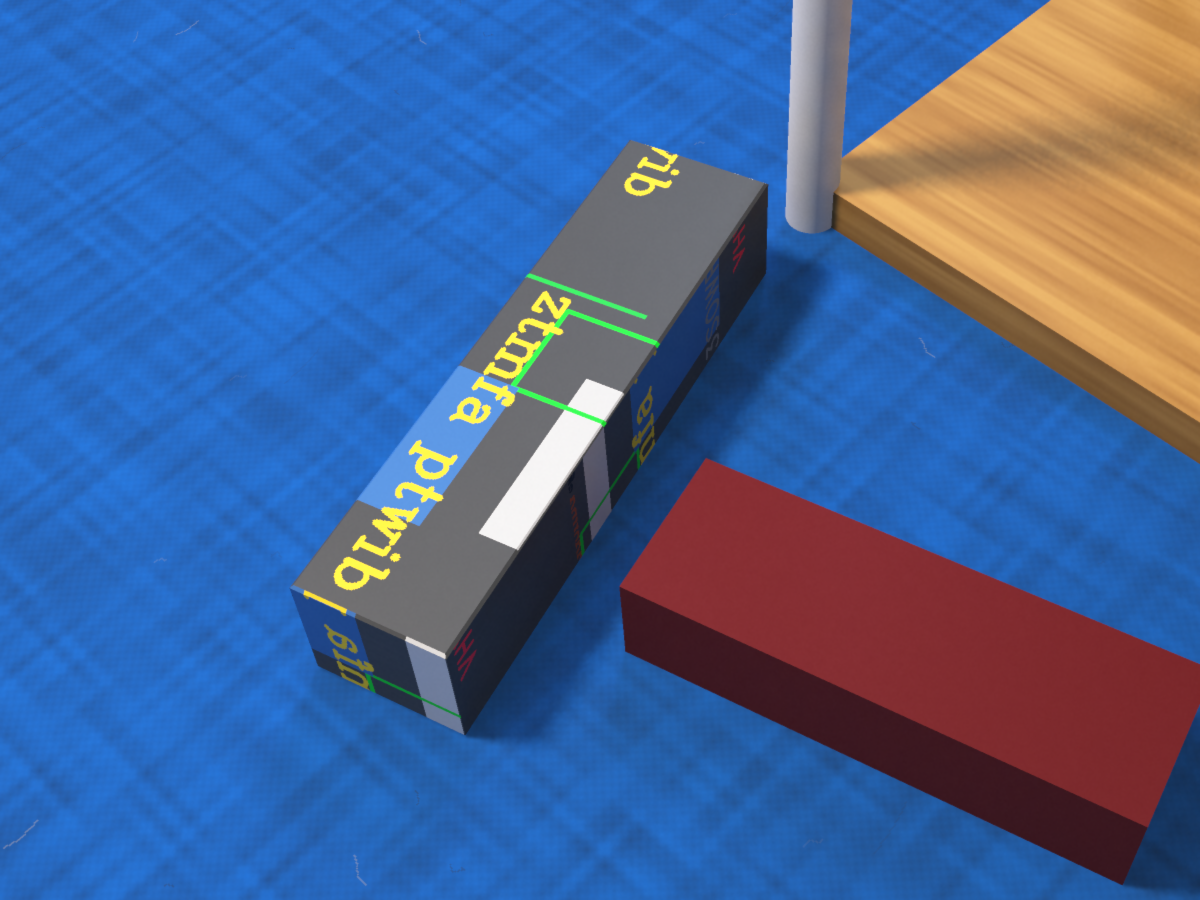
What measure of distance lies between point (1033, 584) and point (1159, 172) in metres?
0.148

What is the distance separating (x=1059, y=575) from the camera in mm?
450

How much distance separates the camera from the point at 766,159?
554 millimetres

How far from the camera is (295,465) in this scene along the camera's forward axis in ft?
1.601

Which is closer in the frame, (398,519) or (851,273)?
(398,519)

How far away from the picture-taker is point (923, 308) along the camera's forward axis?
510 mm

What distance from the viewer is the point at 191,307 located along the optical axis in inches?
20.81

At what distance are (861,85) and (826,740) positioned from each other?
0.811ft

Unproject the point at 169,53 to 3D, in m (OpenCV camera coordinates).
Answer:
(-0.152, -0.140, 0.605)

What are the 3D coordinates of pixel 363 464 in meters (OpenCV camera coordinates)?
(-0.067, 0.004, 0.487)

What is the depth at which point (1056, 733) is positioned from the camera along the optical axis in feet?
1.274

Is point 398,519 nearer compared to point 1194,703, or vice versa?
point 1194,703

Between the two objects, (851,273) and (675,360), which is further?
(851,273)

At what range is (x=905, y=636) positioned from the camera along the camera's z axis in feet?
1.333

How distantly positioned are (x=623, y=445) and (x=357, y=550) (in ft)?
0.265

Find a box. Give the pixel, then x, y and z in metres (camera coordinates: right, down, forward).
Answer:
[534, 437], at (-0.017, -0.003, 0.440)

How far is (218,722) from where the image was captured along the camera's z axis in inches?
17.25
